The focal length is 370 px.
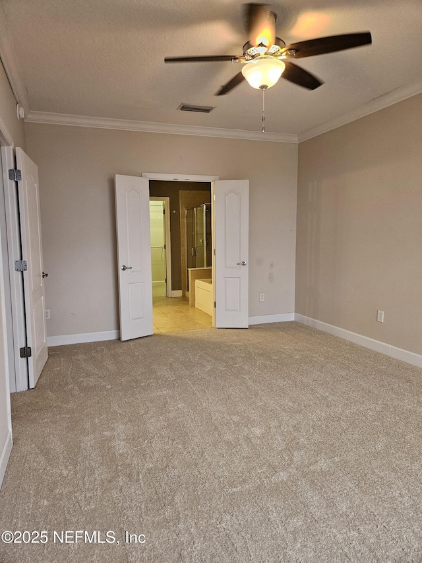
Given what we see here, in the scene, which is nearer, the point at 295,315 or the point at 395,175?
the point at 395,175

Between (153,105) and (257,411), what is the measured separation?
10.6ft

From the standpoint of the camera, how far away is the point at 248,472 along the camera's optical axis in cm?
201

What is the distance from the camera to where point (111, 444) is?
7.56 ft

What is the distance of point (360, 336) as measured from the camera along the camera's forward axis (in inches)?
171

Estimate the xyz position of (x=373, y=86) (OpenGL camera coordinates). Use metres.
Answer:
(1.55, 1.86, -3.51)

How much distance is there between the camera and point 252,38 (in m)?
2.42

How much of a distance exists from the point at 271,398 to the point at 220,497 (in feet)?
3.90

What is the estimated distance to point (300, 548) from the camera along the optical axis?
1525mm

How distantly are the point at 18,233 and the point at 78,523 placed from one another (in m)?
2.28

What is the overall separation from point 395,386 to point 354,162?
8.45ft

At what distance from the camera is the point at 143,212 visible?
181 inches

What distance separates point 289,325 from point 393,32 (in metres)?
3.63

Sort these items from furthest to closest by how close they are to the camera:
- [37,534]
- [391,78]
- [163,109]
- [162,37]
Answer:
[163,109] → [391,78] → [162,37] → [37,534]

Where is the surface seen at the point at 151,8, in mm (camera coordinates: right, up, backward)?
(-365, 1664, -2246)

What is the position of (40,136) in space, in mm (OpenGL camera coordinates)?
(-1955, 1656, -4215)

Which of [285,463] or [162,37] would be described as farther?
[162,37]

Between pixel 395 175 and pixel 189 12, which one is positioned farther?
pixel 395 175

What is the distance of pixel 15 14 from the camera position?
229cm

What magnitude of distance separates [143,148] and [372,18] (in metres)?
2.99

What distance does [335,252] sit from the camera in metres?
4.70

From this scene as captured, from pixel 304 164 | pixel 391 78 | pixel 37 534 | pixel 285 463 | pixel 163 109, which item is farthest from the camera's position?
pixel 304 164

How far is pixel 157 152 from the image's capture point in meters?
4.75
